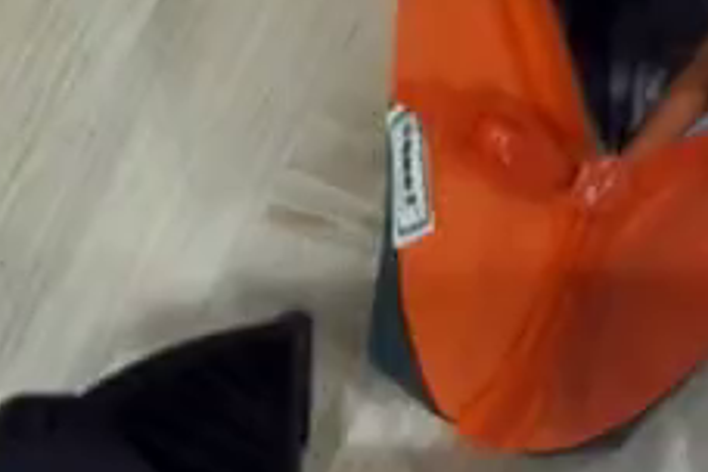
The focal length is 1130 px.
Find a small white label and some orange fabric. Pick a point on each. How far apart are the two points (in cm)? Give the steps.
Small white label: pixel (402, 122), depth ≈ 28.1 cm
Orange fabric: pixel (594, 259), depth ≈ 25.3 cm
Offset in the image plane ≈ 5.3 cm
Depth offset = 28.1 - 25.3 = 2.8 cm
Distance = √(offset in the image plane² + depth offset²) = √(5.3² + 2.8²) = 6.0 cm
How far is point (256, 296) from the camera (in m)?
0.338
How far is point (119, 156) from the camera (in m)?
0.347
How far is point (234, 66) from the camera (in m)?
0.346
